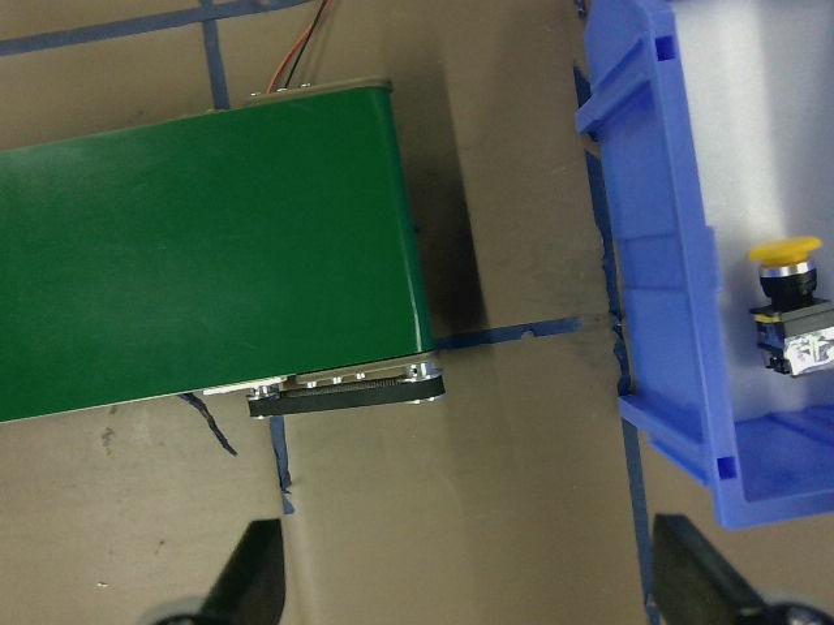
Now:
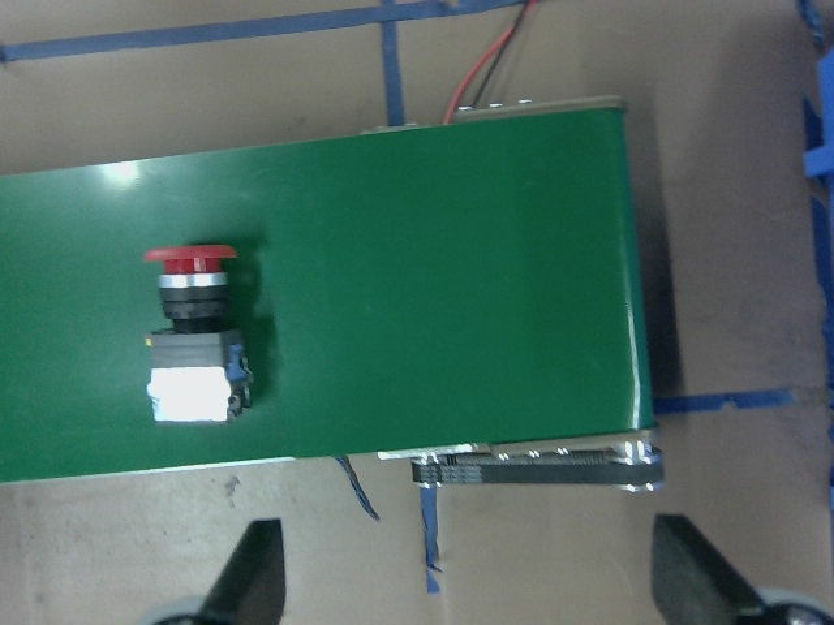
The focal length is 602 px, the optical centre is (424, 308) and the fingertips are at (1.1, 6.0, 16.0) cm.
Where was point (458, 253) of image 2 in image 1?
[260, 214]
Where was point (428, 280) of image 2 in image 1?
[238, 238]
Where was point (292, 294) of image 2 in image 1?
[132, 256]
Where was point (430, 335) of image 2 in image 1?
[243, 285]
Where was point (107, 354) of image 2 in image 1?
out of view
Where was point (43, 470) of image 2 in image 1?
out of view
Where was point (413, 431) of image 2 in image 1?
[233, 368]
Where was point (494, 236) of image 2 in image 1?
[289, 198]
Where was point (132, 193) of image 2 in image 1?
out of view
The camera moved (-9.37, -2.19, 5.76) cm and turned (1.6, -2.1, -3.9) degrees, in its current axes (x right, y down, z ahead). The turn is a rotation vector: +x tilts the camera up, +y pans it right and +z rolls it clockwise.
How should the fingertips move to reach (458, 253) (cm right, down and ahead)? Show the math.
Match in image 1: (260, 214)
Lens distortion: small
Corrected for the turn = (260, 214) rotated by (-1.6, 2.1, 3.9) degrees = (290, 222)
Disparity in x = 290 - 458 = -168 px
Pixels from centre = 290 - 424 = -134 px
Depth = (focal length · move right - pixels from centre · move ahead) / disparity = (602 · (-9.37) - (-134) · 5.76) / (-168) = (-5640.74 - (-771.84)) / (-168) = -4868.9 / (-168) = 29.0 cm
Right of the camera = (x - centre x) · depth / focal length = (458 - 424) · 29.0 / 602 = 1.6 cm
Down from the camera = (y - centre y) · depth / focal length = (253 - 308) · 29.0 / 602 = -2.6 cm
From the fingertips = (right, down, depth) - fingertips = (1.6, -2.6, 29.0) - (1.1, 6.0, 16.0) = (0.5, -8.6, 13.0) cm
Between the fingers? no
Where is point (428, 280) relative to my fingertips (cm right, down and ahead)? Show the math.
Match in image 1: (238, 238)
Lens distortion: small
Corrected for the turn = (238, 238) rotated by (-1.6, 2.1, 3.9) degrees = (267, 244)
Disparity in x = 267 - 428 = -161 px
Pixels from centre = 267 - 424 = -157 px
Depth = (focal length · move right - pixels from centre · move ahead) / disparity = (602 · (-9.37) - (-157) · 5.76) / (-161) = (-5640.74 - (-904.32)) / (-161) = -4736.42 / (-161) = 29.4 cm
Right of the camera = (x - centre x) · depth / focal length = (428 - 424) · 29.4 / 602 = 0.2 cm
Down from the camera = (y - centre y) · depth / focal length = (280 - 308) · 29.4 / 602 = -1.4 cm
From the fingertips = (right, down, depth) - fingertips = (0.2, -1.4, 29.4) - (1.1, 6.0, 16.0) = (-0.9, -7.4, 13.4) cm
Between the fingers? no
